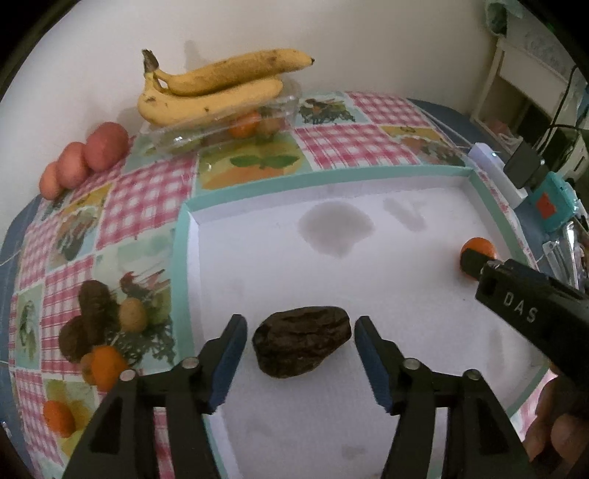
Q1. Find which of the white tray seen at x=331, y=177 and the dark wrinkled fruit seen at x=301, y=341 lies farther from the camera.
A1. The white tray.

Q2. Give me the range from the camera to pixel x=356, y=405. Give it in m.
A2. 0.12m.

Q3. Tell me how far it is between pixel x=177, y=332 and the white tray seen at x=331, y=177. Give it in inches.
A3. 6in.

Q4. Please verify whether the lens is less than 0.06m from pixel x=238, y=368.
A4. No.

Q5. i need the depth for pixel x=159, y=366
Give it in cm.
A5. 13cm.

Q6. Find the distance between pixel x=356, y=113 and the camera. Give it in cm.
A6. 28cm.

